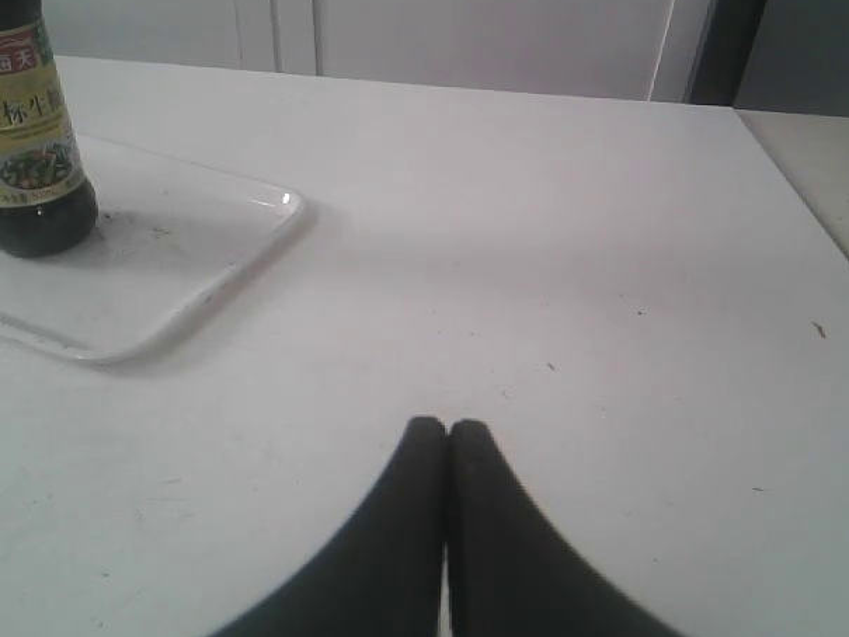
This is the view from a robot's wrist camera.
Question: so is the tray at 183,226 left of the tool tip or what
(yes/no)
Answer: Yes

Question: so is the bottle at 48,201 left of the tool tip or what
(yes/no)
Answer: Yes

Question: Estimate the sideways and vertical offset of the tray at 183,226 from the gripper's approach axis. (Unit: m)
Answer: The gripper should go 0.166 meters left and 0.047 meters down.

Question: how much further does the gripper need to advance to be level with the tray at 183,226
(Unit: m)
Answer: It's 0.335 meters.

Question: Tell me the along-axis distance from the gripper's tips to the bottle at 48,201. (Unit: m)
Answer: About 0.288 meters, forward only.

